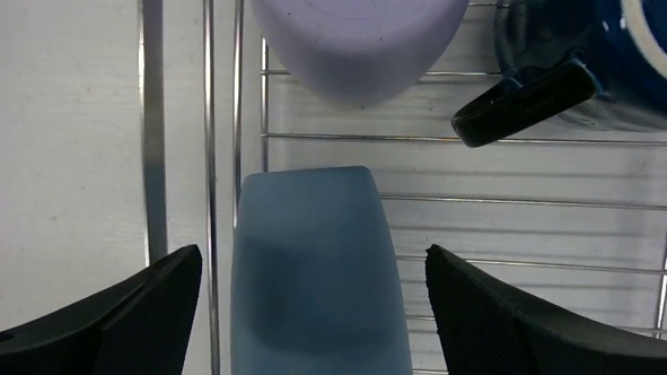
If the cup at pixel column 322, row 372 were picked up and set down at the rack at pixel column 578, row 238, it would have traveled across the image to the right.
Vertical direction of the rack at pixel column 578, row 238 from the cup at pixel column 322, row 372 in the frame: up
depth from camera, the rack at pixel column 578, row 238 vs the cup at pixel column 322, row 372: farther
